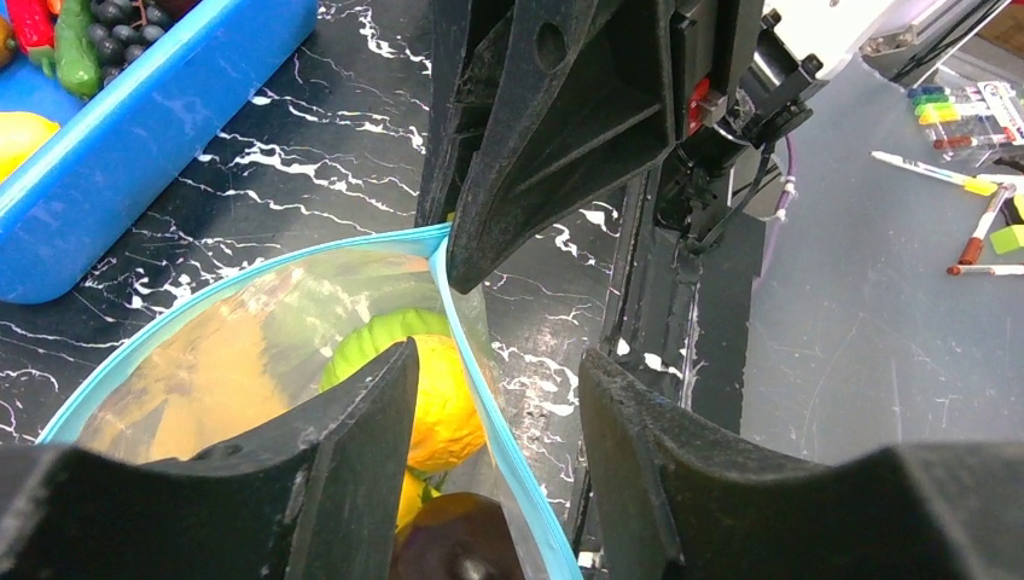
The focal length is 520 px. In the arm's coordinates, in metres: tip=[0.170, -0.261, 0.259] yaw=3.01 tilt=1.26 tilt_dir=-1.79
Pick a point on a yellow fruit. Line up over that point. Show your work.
Yellow fruit: pixel (27, 129)
Going straight down, the gripper lands at: (414, 446)
Offset right in the image ~ -0.273 m
Offset up in the image ~ 0.190 m
Image right, in the arm's axes = (cos(yaw), sin(yaw)) = (cos(3.01), sin(3.01)) = (-0.991, 0.131)
Image up, in the arm's axes = (-sin(yaw), cos(yaw)) = (-0.131, -0.991)
Move = offset right * image right + offset up * image up = -0.273 * (-0.991, 0.131) + 0.190 * (-0.131, -0.991) = (0.246, -0.224) m
Goal = tip + move = (0.170, -0.261) + (0.246, -0.224) = (0.416, -0.485) m
Distance to move = sqrt(0.246**2 + (-0.224)**2) = 0.333 m
Lined up before moving (within 0.02 m)? 0.333 >= 0.02, so no
